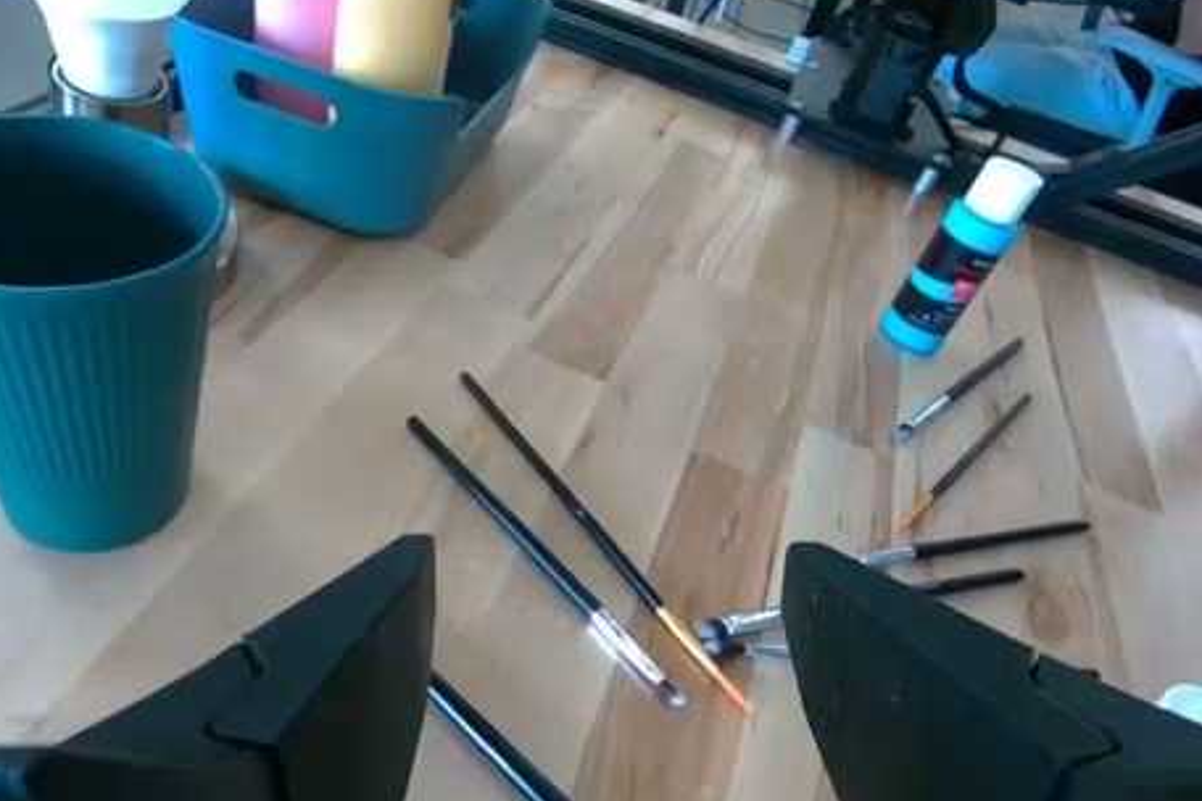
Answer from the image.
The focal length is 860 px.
Prompt: Check this for me: is the blue paint bottle narrower than 1.2 centimeters?
Response: no

Prompt: Tell me whether the white light bulb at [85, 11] is left or right of the blue paint bottle in the image.
Response: left

Prompt: To put the dark teal cup where the blue paint bottle is, should it go right or left in the photo?
Response: right

Prompt: Which is it in the photo: is the blue paint bottle up or down from the white light bulb?
Response: down

Prompt: If someone dragged the blue paint bottle to the dark teal cup, would that drag bring the object closer to the camera or farther from it?
Response: closer

Prompt: Relative to the blue paint bottle, is the white light bulb farther from or closer to the camera?
Response: closer

